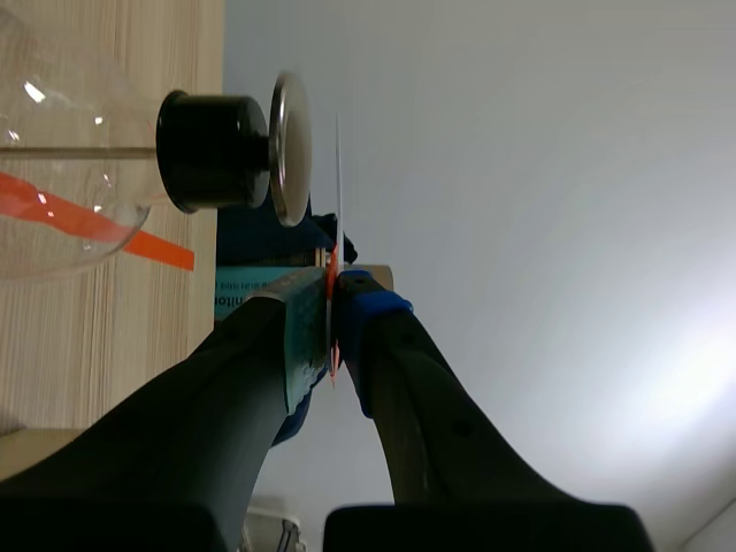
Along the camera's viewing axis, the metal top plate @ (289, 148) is 5.6 inches out.
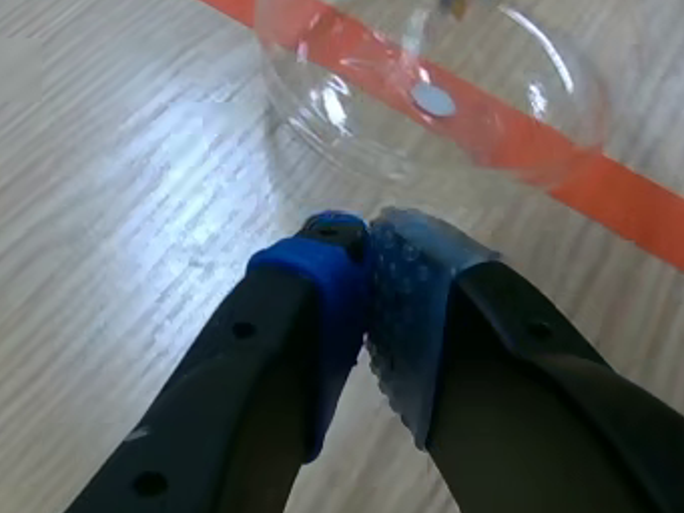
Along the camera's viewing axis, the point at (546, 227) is 7.6 inches out.
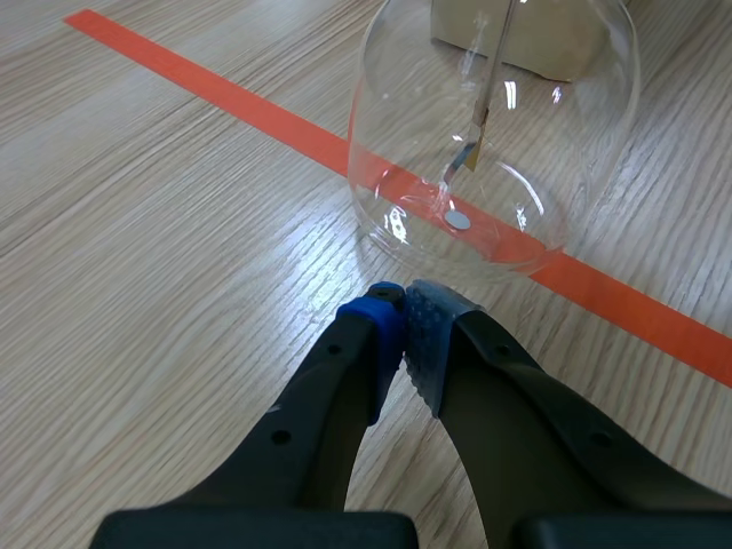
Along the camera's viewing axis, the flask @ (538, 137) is 8.8 inches out.
